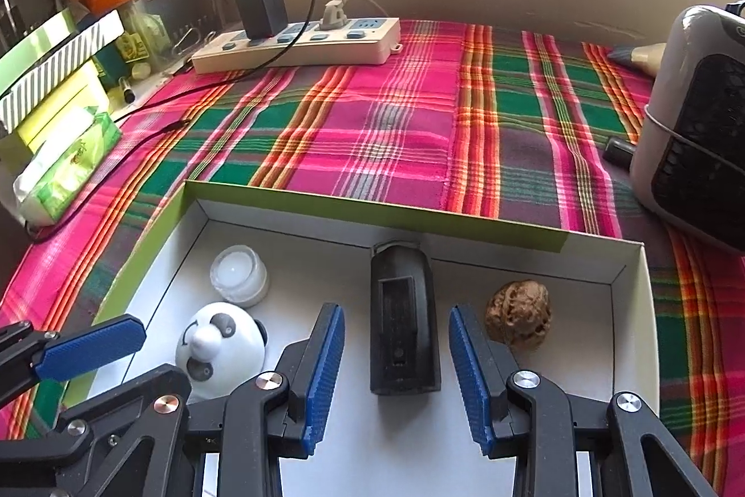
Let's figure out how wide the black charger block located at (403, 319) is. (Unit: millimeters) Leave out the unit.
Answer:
25
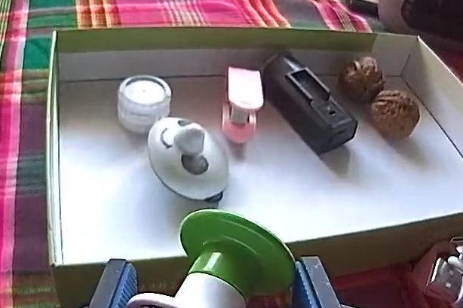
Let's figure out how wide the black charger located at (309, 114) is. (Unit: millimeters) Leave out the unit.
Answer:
29
